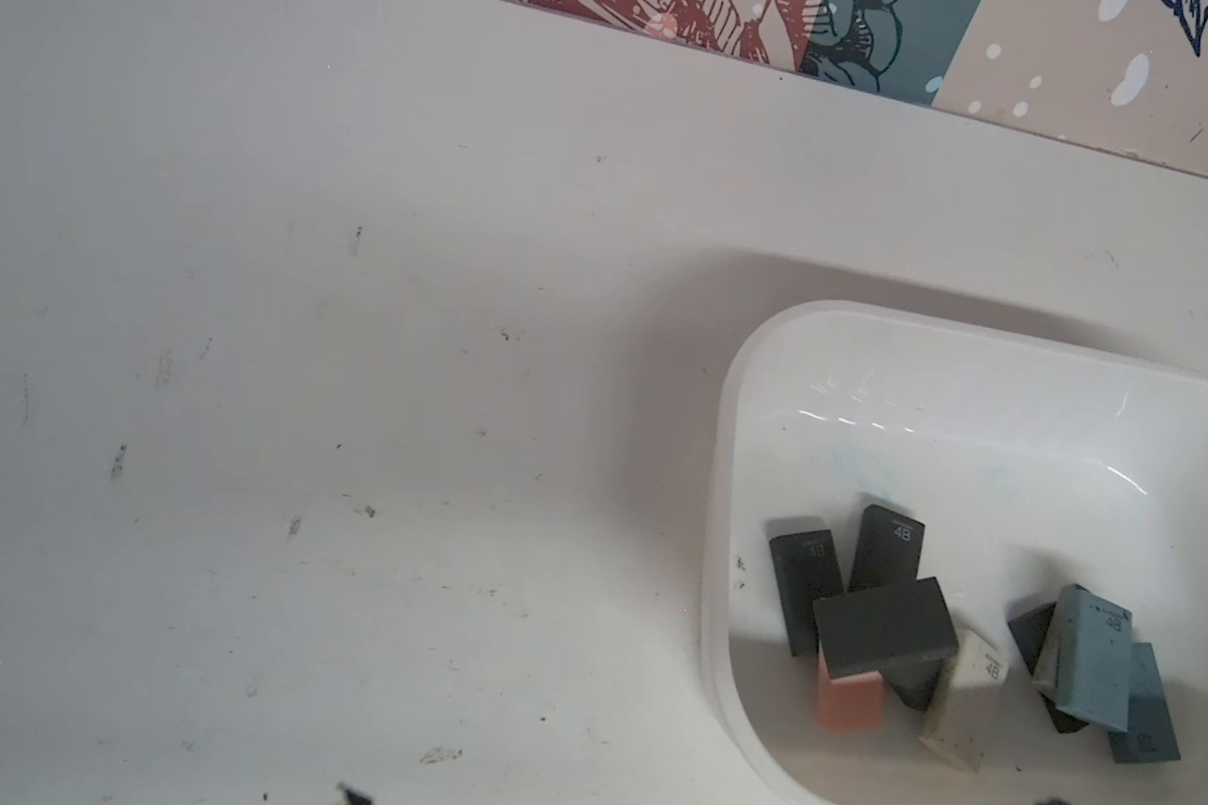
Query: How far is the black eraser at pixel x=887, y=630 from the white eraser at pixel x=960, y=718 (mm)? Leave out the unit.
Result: 56
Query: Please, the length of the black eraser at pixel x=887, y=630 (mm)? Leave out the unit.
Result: 46
